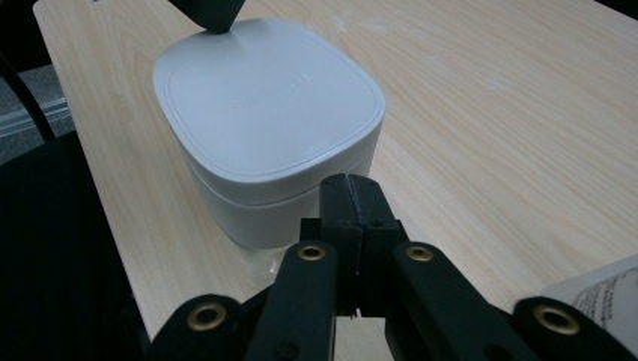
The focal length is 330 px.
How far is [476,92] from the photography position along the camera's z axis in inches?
11.89

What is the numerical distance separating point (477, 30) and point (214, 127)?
1.199ft

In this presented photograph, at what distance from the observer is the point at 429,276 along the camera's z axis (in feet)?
0.199

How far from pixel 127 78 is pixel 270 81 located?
234 millimetres

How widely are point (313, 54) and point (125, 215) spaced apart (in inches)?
6.62

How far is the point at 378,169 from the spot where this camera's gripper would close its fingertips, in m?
0.139

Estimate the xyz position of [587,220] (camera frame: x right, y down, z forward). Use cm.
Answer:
(18.9, 2.8, 22.8)

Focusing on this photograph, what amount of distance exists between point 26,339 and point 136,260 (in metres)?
0.125

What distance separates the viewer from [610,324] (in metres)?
0.111

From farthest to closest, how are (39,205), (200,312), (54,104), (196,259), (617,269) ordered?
(54,104)
(39,205)
(196,259)
(617,269)
(200,312)

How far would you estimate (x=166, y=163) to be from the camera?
0.240 m

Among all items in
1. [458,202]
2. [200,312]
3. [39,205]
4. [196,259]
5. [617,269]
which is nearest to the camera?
[200,312]

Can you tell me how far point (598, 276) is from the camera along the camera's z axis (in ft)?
0.445

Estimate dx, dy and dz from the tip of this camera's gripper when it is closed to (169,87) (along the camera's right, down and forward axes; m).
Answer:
(-0.063, -0.040, 0.006)

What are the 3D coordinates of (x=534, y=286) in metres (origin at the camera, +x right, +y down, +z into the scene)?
(0.133, 0.065, 0.199)

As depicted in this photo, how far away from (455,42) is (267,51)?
289 millimetres

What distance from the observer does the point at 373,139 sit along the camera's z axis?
0.109 meters

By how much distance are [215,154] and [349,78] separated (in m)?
0.057

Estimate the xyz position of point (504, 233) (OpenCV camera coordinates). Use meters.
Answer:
(0.125, 0.036, 0.219)

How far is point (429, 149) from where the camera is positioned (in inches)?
10.20

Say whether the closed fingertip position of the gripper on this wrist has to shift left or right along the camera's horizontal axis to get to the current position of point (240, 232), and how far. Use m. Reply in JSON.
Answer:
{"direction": "left", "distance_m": 0.040}

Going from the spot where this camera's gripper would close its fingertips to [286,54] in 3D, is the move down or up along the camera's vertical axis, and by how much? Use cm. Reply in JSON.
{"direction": "up", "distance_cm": 5.7}

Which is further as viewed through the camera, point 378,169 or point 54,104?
point 54,104

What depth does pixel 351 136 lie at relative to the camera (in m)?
0.109

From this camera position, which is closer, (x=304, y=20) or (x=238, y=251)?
(x=238, y=251)

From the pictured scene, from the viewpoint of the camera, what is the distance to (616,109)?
0.982 ft

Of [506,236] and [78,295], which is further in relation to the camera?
[78,295]
